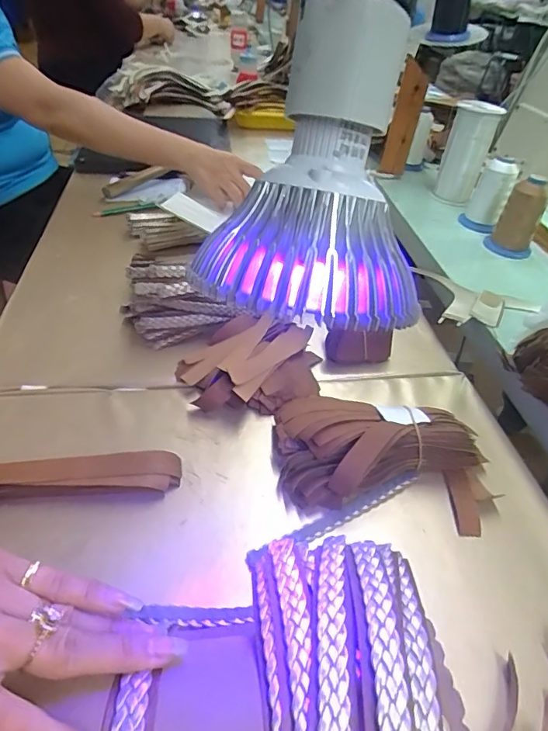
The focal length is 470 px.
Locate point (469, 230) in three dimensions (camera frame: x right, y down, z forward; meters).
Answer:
(0.305, -0.209, 0.736)

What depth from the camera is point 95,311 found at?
0.580 metres

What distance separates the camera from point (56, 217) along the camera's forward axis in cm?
72.4

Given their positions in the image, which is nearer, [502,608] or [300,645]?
[300,645]

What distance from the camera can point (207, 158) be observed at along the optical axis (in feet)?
2.428

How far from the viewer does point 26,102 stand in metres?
0.714

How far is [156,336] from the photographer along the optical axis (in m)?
0.529

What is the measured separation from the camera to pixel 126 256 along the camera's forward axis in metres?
0.652

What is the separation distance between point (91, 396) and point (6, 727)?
332mm

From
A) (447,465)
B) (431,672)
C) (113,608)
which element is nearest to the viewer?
(431,672)

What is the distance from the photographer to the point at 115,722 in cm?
18.5

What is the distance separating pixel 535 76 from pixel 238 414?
78.1cm

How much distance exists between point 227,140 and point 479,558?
0.940 m

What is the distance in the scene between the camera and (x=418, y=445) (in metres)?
0.403

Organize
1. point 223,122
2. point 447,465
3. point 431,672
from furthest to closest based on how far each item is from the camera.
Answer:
point 223,122
point 447,465
point 431,672

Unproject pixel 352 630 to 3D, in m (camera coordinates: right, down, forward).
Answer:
(0.036, 0.119, 0.213)

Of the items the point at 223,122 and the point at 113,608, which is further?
the point at 223,122

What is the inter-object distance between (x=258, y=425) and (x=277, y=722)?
0.277m

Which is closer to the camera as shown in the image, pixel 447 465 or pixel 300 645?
pixel 300 645

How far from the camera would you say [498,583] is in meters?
0.359

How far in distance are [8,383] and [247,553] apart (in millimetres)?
301

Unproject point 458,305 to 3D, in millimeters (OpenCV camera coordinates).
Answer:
(223, -73, 572)

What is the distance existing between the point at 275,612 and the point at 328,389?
0.977 ft
